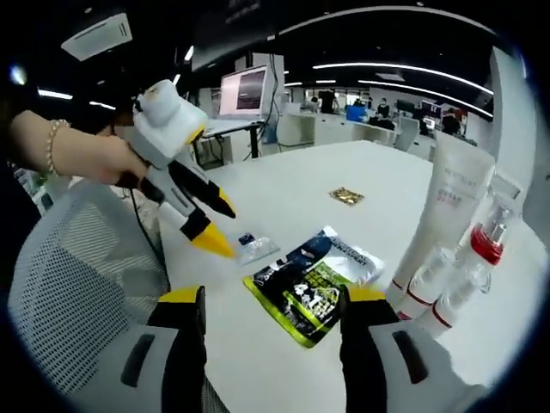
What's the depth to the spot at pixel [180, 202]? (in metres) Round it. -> Around 0.17 metres.
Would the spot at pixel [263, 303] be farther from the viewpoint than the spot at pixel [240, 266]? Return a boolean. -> False
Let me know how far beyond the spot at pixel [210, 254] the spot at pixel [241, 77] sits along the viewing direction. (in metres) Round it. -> Around 0.41 metres.
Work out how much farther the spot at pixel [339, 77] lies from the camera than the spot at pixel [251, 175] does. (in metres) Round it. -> Around 3.59 metres.
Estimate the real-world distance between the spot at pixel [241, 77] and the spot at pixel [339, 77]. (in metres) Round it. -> Around 5.15 metres.
